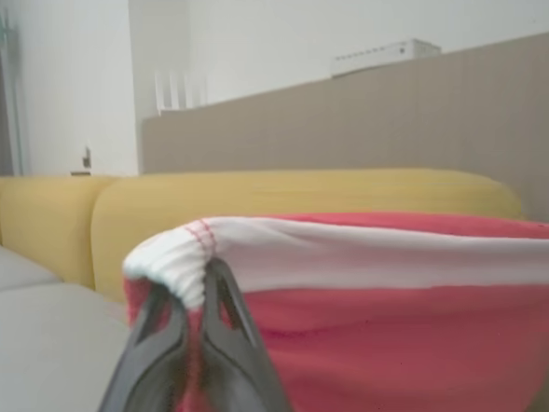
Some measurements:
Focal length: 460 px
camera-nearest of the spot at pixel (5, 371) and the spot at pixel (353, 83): spot at pixel (5, 371)
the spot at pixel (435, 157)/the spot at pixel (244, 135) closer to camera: spot at pixel (435, 157)
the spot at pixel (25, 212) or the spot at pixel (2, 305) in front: spot at pixel (2, 305)
